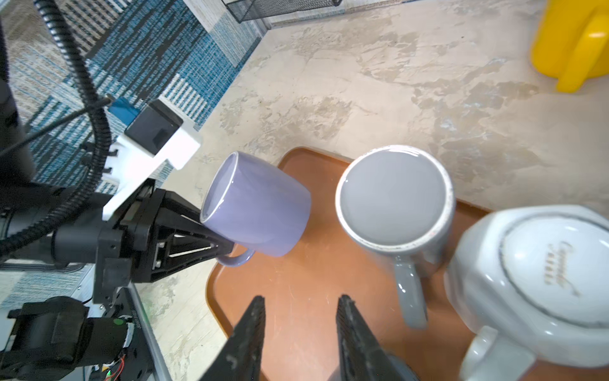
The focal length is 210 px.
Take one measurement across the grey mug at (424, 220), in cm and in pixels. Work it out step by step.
True size ~ 5.5 cm
Edge pixels: (376, 252), (455, 200)
Size in pixels = sqrt((455 - 376)**2 + (252 - 200)**2) = 95 px
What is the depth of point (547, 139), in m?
0.21
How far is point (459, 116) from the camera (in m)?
0.27
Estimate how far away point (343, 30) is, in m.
0.46
